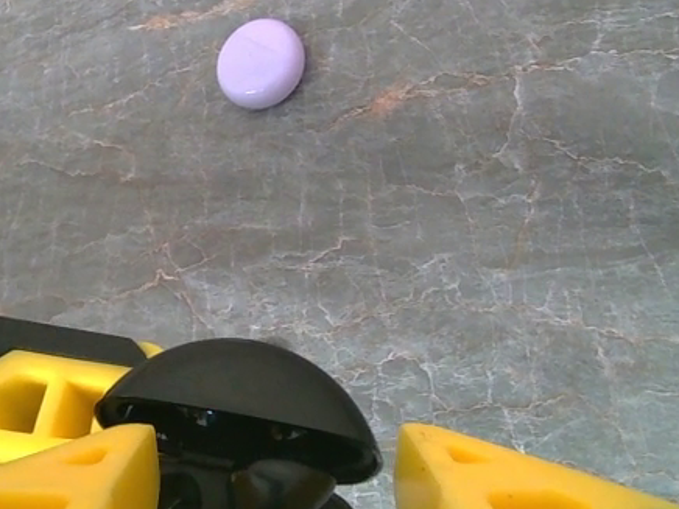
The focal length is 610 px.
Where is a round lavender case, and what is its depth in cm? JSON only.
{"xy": [262, 59], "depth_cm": 31.8}
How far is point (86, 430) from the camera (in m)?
0.114
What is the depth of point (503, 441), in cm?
24.5
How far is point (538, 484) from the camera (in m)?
0.070
